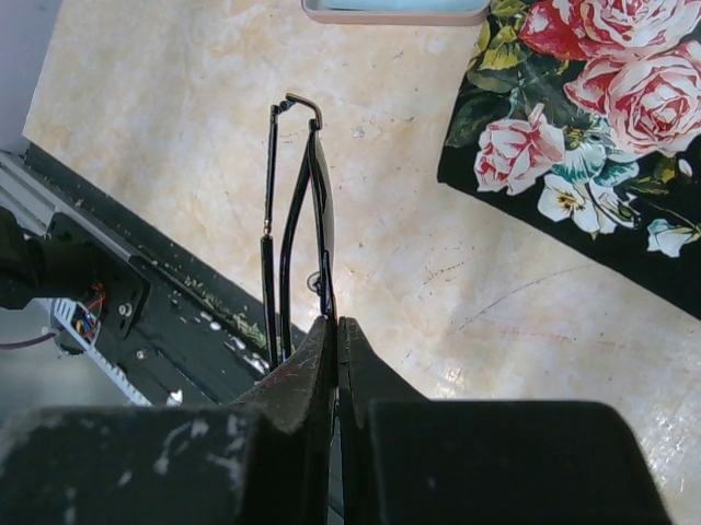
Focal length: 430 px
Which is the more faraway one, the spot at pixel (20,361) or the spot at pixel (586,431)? the spot at pixel (20,361)
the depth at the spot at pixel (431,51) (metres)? approx. 0.317 m
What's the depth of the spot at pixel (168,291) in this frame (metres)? approx. 0.432 m
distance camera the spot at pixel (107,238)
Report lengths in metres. approx. 0.484 m
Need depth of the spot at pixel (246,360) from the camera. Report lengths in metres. approx. 0.380 m
